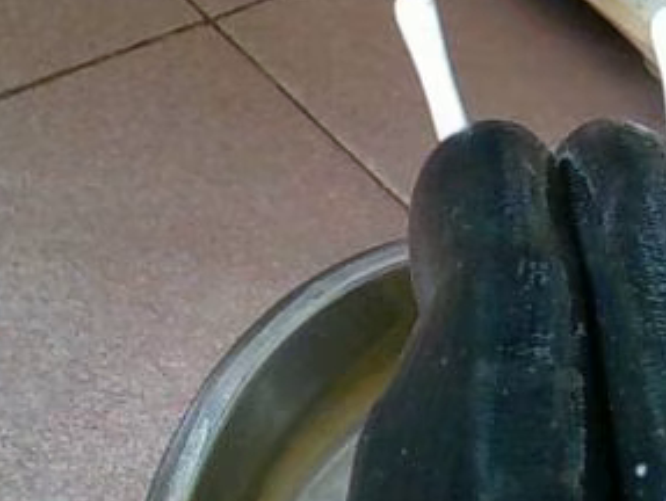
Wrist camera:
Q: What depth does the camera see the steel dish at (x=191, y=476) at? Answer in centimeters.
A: approx. 14.3 cm
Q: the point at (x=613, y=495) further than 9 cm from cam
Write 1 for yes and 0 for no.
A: 0
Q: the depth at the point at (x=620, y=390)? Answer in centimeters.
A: approx. 6.3 cm
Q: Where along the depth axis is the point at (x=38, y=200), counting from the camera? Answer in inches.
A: approx. 7.6 in
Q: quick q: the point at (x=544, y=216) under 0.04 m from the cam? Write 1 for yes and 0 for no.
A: 0
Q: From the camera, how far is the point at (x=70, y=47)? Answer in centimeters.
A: approx. 22.1 cm
